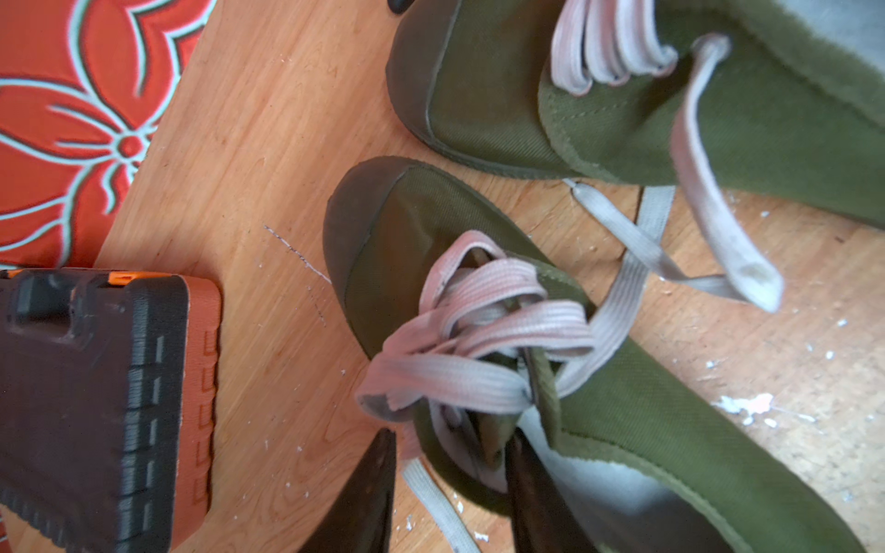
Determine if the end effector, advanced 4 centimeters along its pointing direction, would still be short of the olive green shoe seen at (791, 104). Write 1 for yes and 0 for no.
0
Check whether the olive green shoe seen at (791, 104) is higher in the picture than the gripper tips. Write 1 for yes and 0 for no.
1
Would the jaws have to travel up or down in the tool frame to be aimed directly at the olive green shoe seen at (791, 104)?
up
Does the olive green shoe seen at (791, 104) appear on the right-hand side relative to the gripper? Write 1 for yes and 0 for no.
1
